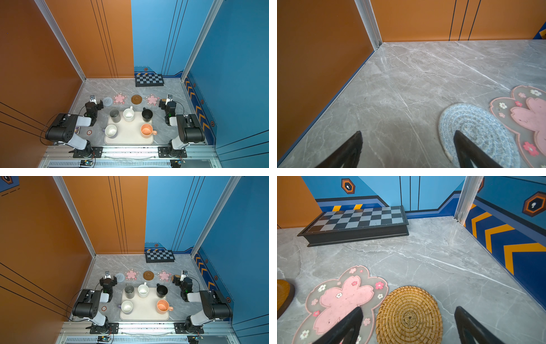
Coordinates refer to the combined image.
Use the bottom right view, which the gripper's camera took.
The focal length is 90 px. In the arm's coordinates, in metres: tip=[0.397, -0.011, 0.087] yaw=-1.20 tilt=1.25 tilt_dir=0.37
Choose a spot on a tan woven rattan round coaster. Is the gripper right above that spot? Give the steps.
Tan woven rattan round coaster: at (409, 315)
Spot straight below the gripper: (408, 327)
Error right in the image ≈ 0.002 m
Error up in the image ≈ 0.015 m
Image right, in the arm's axes = (cos(yaw), sin(yaw)) = (cos(-1.20), sin(-1.20)) = (0.362, -0.932)
Image up, in the arm's axes = (-sin(yaw), cos(yaw)) = (0.932, 0.362)
Move = error right × image right + error up × image up = 0.002 × (0.362, -0.932) + 0.015 × (0.932, 0.362) = (0.015, 0.004) m
Target = tip + move = (0.397, -0.011) + (0.015, 0.004) = (0.412, -0.007) m
Distance to move = √(0.015² + 0.004²) = 0.016 m
Lined up (within 0.02 m)? 0.016 < 0.02, so yes
